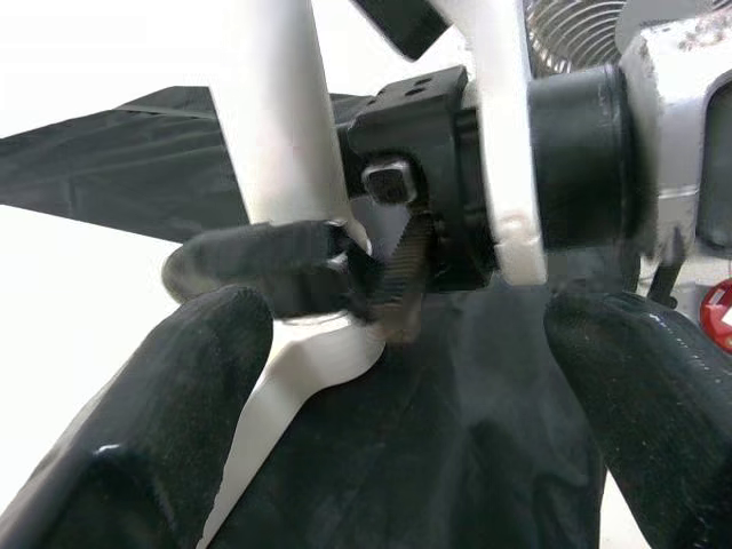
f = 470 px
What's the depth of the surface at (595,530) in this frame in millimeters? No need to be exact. 145
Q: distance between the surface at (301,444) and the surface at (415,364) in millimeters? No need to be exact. 59
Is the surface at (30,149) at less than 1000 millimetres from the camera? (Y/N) Y
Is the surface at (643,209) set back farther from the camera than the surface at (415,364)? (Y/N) N
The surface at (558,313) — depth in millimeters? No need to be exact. 94
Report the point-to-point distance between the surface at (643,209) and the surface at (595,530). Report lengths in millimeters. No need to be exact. 104
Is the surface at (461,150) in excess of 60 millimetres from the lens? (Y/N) Y
